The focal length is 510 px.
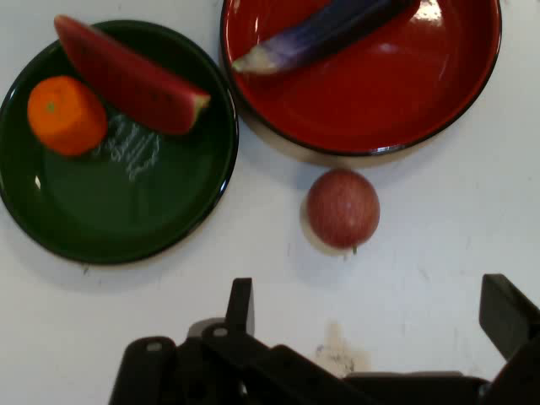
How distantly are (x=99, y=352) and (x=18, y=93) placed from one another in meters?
0.25

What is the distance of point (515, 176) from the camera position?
45.0 cm

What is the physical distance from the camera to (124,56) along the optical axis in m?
0.42

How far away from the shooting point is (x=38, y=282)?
46.9cm

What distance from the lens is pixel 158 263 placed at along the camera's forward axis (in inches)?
18.21

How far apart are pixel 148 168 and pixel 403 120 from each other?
0.24 m

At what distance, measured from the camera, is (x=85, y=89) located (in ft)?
1.53

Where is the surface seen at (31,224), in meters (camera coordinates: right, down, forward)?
(-0.213, 0.020, 0.459)

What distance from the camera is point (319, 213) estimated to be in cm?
41.9

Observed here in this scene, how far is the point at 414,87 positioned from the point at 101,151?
299 millimetres

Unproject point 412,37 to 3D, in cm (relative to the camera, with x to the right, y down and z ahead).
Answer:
(13.3, -15.4, 48.2)

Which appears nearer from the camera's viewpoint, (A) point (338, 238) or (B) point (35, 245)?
(A) point (338, 238)

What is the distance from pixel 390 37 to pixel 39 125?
1.075 ft

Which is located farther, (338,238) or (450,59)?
(450,59)

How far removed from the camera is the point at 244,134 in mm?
482

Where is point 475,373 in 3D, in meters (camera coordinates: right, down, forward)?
(0.166, 0.139, 0.418)

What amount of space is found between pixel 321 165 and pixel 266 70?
0.323 ft

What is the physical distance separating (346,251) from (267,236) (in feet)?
0.23

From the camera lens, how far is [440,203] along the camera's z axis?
1.478 ft

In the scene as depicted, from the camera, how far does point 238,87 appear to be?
1.485ft
